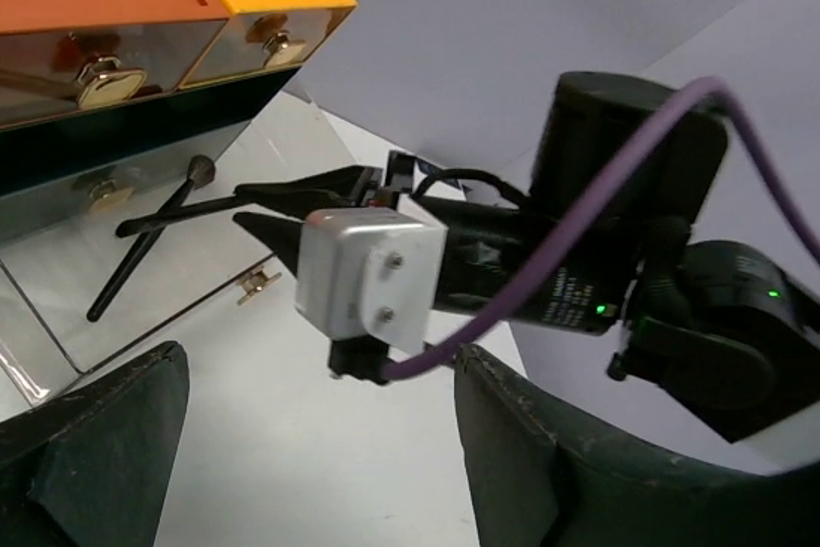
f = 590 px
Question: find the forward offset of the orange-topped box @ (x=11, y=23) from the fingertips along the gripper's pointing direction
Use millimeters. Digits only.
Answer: 146

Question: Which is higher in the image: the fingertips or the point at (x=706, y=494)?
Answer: the fingertips

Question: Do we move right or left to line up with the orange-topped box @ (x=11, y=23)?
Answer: left

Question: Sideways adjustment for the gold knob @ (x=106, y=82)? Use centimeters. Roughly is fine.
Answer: left: 11

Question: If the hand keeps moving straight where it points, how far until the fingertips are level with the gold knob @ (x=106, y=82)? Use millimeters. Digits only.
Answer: 184

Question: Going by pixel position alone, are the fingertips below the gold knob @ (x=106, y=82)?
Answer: yes

